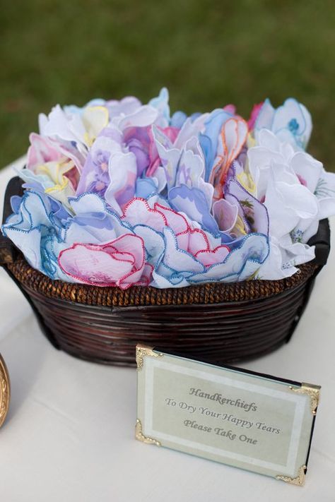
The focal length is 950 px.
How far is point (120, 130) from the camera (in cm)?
112.5
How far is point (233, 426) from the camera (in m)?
0.947
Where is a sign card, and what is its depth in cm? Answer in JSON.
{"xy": [226, 414], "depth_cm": 94.4}
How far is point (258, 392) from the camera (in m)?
0.922
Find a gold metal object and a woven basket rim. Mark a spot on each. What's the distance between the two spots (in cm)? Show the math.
Gold metal object: pixel (295, 479), depth ≈ 95.6 cm
Woven basket rim: pixel (157, 294), depth ≈ 96.5 cm
Gap across the image ≈ 23.2 cm
Depth gap = 96.5 - 95.6 = 0.9 cm
Straight-line distance = sqrt(gap across the image^2 + depth gap^2) = sqrt(23.2^2 + 0.9^2) = 23.2 cm
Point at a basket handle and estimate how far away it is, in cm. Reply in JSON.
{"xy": [321, 243], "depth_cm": 100.5}
